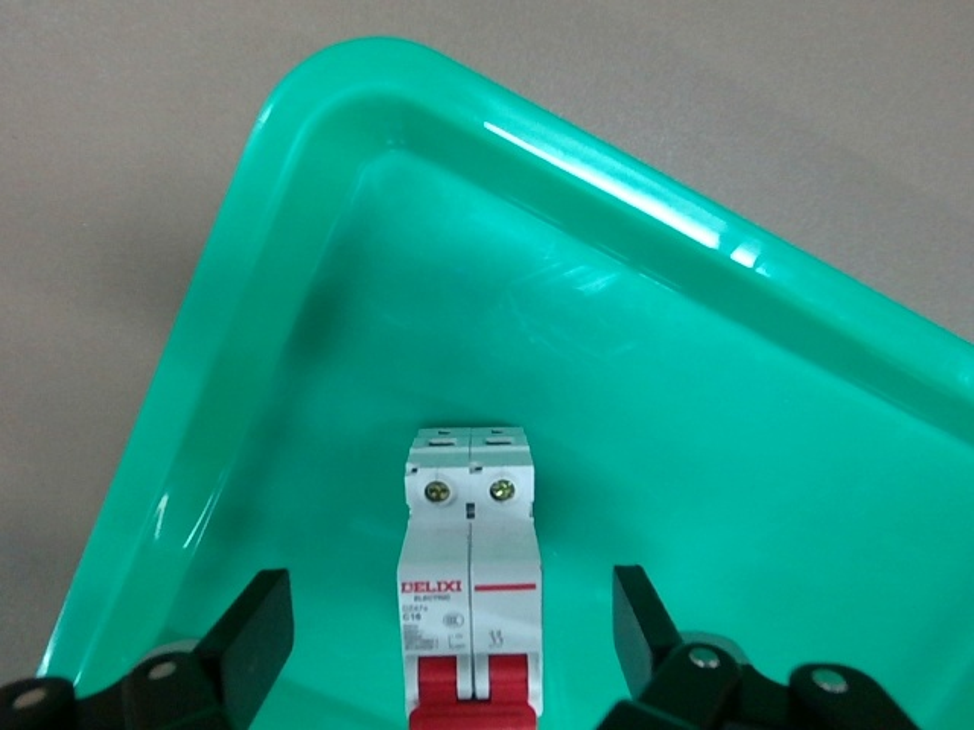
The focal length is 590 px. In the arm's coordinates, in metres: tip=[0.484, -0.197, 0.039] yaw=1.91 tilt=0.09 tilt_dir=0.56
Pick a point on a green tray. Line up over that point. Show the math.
Green tray: pixel (229, 304)
Spot straight below the gripper: (451, 581)
Offset right in the image ≈ -0.061 m
Offset up in the image ≈ 0.077 m
Image right, in the arm's axes = (cos(yaw), sin(yaw)) = (cos(1.91), sin(1.91)) = (-0.333, 0.943)
Image up, in the arm's axes = (-sin(yaw), cos(yaw)) = (-0.943, -0.333)
Move = offset right × image right + offset up × image up = -0.061 × (-0.333, 0.943) + 0.077 × (-0.943, -0.333) = (-0.052, -0.083) m
Target = tip + move = (0.484, -0.197) + (-0.052, -0.083) = (0.432, -0.280) m
Length of the move = √((-0.052)² + (-0.083)²) = 0.098 m
Already lined up (within 0.02 m)? 0.098 ≥ 0.02, so no
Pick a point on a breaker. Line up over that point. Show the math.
Breaker: pixel (472, 586)
Spot straight below the gripper: (451, 581)
Offset right in the image ≈ 0.006 m
Offset up in the image ≈ 0.011 m
Image right, in the arm's axes = (cos(yaw), sin(yaw)) = (cos(1.91), sin(1.91)) = (-0.333, 0.943)
Image up, in the arm's axes = (-sin(yaw), cos(yaw)) = (-0.943, -0.333)
Move = offset right × image right + offset up × image up = 0.006 × (-0.333, 0.943) + 0.011 × (-0.943, -0.333) = (-0.012, 0.002) m
Target = tip + move = (0.484, -0.197) + (-0.012, 0.002) = (0.472, -0.195) m
Length of the move = √((-0.012)² + 0.002²) = 0.012 m
Already lined up (within 0.02 m)? 0.012 < 0.02, so yes
